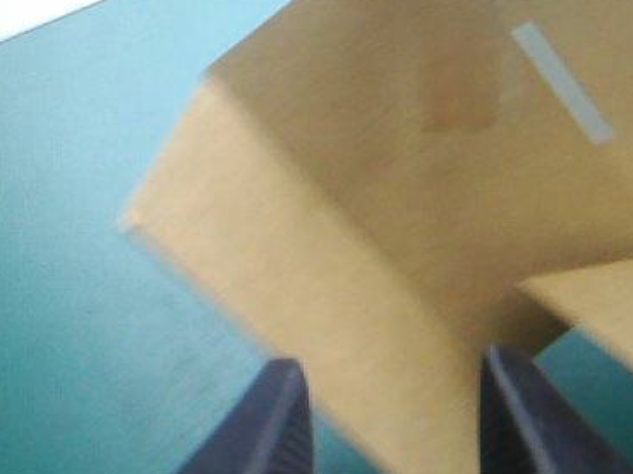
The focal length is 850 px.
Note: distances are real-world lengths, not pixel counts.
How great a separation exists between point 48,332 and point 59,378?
0.099ft

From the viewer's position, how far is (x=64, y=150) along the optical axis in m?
0.571

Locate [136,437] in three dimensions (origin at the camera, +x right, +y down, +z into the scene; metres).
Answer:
(-0.095, 0.107, 0.473)

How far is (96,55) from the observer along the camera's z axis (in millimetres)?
613

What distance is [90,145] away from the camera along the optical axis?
1.880 feet

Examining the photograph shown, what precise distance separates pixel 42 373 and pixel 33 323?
0.032 meters

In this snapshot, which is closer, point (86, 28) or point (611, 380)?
point (611, 380)

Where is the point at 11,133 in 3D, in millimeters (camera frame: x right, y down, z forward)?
(-200, -69, 579)

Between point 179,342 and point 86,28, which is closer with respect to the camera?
point 179,342

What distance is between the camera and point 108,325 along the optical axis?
50.6cm

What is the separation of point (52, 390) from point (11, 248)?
99 mm

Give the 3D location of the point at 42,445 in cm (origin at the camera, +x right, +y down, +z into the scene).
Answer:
(-14.4, 11.0, 47.2)

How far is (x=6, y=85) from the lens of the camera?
60.1 centimetres

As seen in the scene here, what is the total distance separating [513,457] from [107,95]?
1.771 feet

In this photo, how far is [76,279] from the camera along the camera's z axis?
0.522m

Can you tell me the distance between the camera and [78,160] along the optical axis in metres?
0.567

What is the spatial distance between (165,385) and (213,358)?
0.097 feet

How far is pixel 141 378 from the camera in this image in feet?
1.605

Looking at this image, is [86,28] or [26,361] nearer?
[26,361]

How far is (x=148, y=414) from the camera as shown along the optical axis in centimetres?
47.9

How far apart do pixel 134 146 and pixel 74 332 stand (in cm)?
13.3
